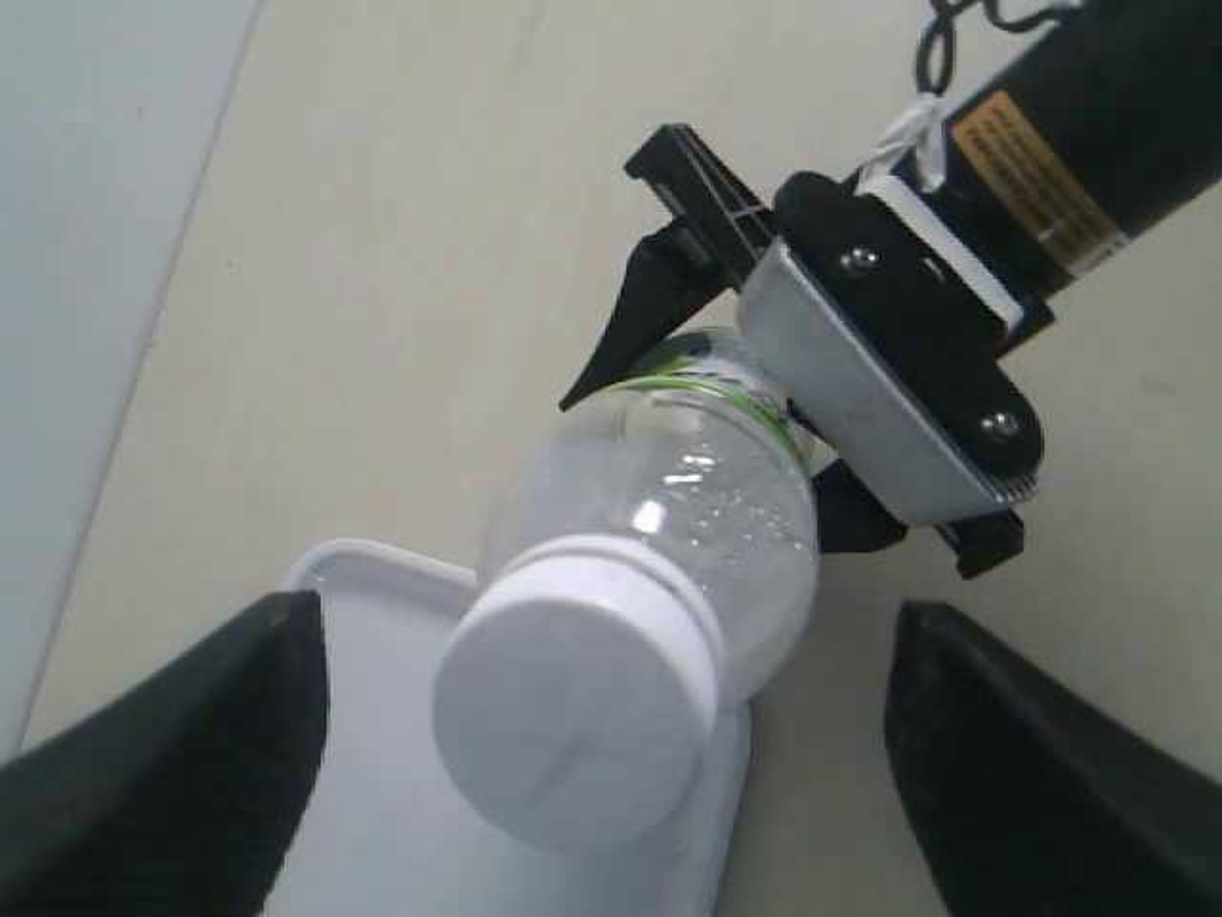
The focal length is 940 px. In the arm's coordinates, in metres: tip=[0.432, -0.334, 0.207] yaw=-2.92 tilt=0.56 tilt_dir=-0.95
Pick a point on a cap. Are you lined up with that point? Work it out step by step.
Cap: pixel (575, 717)
Spot straight below the gripper: (629, 662)
Error right in the image ≈ -0.008 m
Error up in the image ≈ -0.007 m
Image right, in the arm's axes = (cos(yaw), sin(yaw)) = (cos(-2.92), sin(-2.92)) = (-0.976, -0.220)
Image up, in the arm's axes = (-sin(yaw), cos(yaw)) = (0.220, -0.976)
Move = error right · image right + error up · image up = -0.008 · (-0.976, -0.220) + (-0.007) · (0.220, -0.976) = (0.006, 0.009) m
Goal = tip + move = (0.432, -0.334) + (0.006, 0.009) = (0.438, -0.325) m
Length of the move = √(0.006² + 0.009²) = 0.011 m
Lined up (within 0.02 m)? 0.011 < 0.02, so yes
